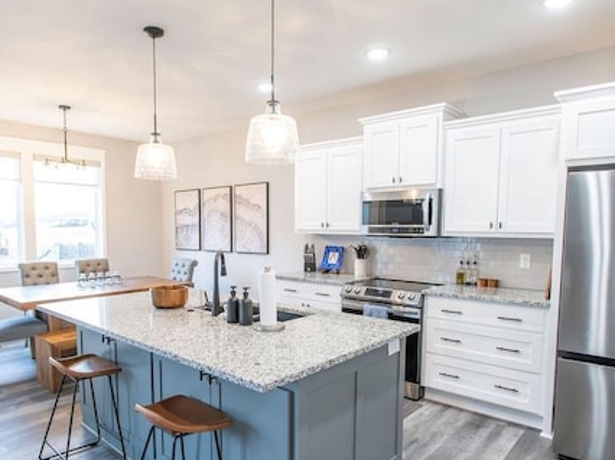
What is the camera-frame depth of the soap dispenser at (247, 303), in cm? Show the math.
Opposite edges: (247, 286), (245, 325)
Real span parallel to the image plane ≈ 21.0 cm
Span in pixels = √((247 − 245)² + (325 − 286)²) = 39 px
Focal length ≈ 440 px
Distance = focal length × real span / span in pixels = 440 × 21.0 / 39 = 236.9 cm
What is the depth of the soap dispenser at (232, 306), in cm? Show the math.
Opposite edges: (232, 285), (232, 323)
Real span parallel to the image plane ≈ 20.9 cm
Span in pixels = 323 − 285 = 38 px
Distance = focal length × real span / span in pixels = 440 × 20.9 / 38 = 242.0 cm
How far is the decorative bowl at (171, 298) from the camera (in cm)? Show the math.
Opposite edges: (151, 296), (188, 296)
Real span parallel to the image plane ≈ 24.1 cm
Span in pixels = 188 − 151 = 37 px
Distance = focal length × real span / span in pixels = 440 × 24.1 / 37 = 286.6 cm
